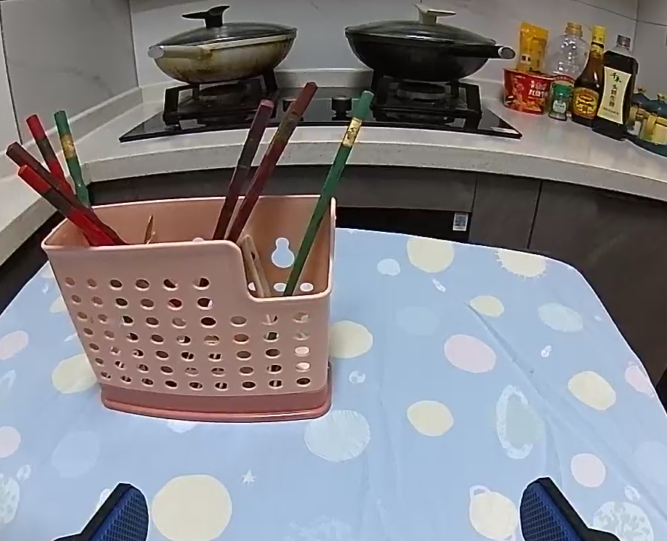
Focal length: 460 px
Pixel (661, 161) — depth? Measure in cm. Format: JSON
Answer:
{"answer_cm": 84.4}
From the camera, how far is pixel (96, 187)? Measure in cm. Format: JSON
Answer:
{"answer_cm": 75.3}
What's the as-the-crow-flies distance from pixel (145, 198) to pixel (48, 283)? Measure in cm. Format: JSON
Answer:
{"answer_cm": 32.3}
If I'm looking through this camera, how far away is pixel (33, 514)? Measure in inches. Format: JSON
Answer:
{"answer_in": 9.1}
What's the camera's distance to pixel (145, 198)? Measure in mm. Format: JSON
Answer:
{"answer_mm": 770}
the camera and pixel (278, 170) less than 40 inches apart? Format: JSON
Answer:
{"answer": true}
